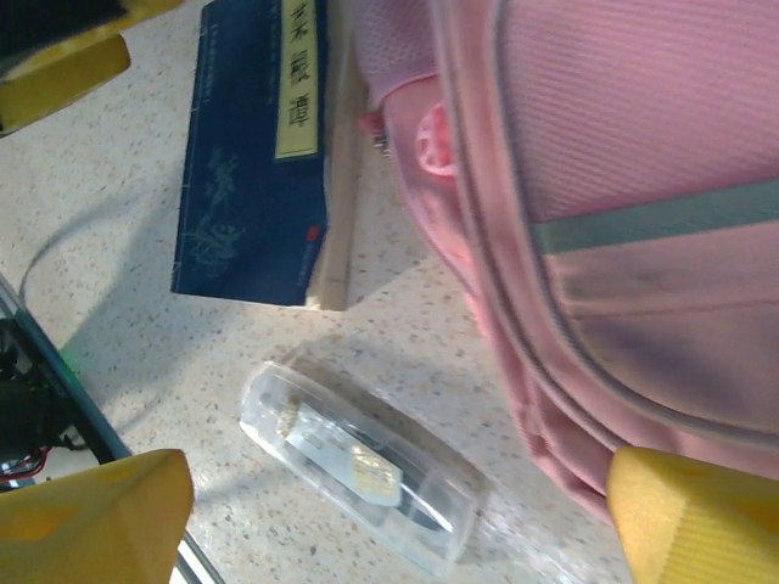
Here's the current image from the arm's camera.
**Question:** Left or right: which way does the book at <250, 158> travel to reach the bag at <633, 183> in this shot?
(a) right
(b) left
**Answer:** a

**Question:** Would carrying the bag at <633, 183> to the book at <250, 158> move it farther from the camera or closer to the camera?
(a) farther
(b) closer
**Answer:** a

